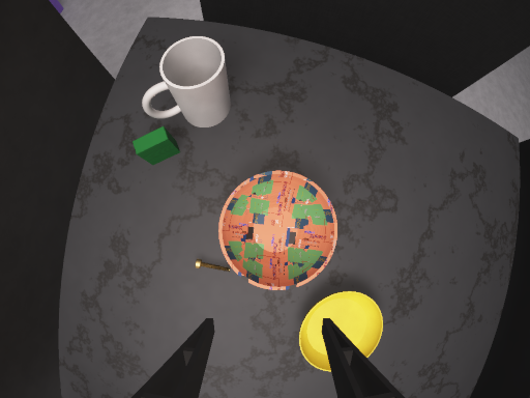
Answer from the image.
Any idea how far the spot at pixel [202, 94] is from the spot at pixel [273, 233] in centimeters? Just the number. 18.1
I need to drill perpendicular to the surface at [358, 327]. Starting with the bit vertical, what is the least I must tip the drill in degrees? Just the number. 0
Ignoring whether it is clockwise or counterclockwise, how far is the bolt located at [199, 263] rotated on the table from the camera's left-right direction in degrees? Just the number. 10
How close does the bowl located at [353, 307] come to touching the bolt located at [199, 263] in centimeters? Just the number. 10.6
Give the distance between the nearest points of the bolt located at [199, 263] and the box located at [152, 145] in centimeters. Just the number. 13.3
